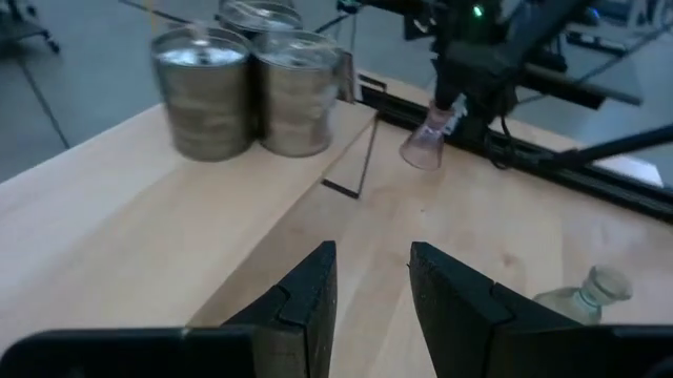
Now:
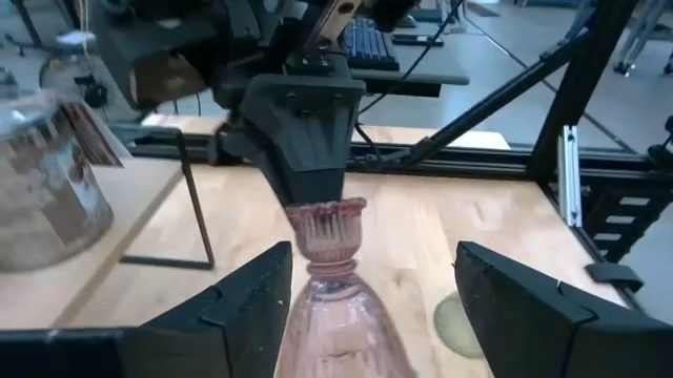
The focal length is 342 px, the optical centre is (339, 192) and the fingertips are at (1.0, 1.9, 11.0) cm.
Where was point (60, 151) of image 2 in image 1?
[334, 85]
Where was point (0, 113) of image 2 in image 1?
[310, 52]
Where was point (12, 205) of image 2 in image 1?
[301, 111]
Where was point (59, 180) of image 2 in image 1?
[326, 103]
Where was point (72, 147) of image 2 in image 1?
[338, 84]
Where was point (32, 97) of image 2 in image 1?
[328, 44]
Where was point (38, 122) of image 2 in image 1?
[333, 64]
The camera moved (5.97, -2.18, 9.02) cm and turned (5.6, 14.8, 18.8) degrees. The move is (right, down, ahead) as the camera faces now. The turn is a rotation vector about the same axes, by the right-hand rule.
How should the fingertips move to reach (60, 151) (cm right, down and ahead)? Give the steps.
Same point in image 1: (334, 85)
Lens distortion: small
Without the rotation = (334, 85) rotated by (-5.6, -14.8, -18.8) degrees = (216, 138)
Parallax in x = 216 - 60 = 156 px
Pixels from centre = 216 - 339 = -123 px
Depth = (focal length * move right - pixels from centre * move ahead) / parallax = (342 * 5.97 - (-123) * 9.02) / 156 = (2041.74 - (-1109.46)) / 156 = 3151.2 / 156 = 20.2 cm
Right of the camera: about -16.7 cm
Down from the camera: about -2.5 cm
Offset = (right, down, depth) - fingertips = (-16.7, -2.5, 20.2) - (1.0, 1.9, 11.0) = (-17.7, -4.4, 9.2) cm
Between the fingers? no
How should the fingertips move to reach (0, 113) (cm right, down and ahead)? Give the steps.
Same point in image 1: (310, 52)
Lens distortion: small
Without the rotation = (310, 52) rotated by (-5.6, -14.8, -18.8) degrees = (180, 113)
Parallax in x = 180 - 0 = 180 px
Pixels from centre = 180 - 339 = -159 px
Depth = (focal length * move right - pixels from centre * move ahead) / parallax = (342 * 5.97 - (-159) * 9.02) / 180 = (2041.74 - (-1434.18)) / 180 = 3475.92 / 180 = 19.3 cm
Right of the camera: about -19.4 cm
Down from the camera: about -4.5 cm
Offset = (right, down, depth) - fingertips = (-19.4, -4.5, 19.3) - (1.0, 1.9, 11.0) = (-20.4, -6.4, 8.3) cm
Between the fingers? no
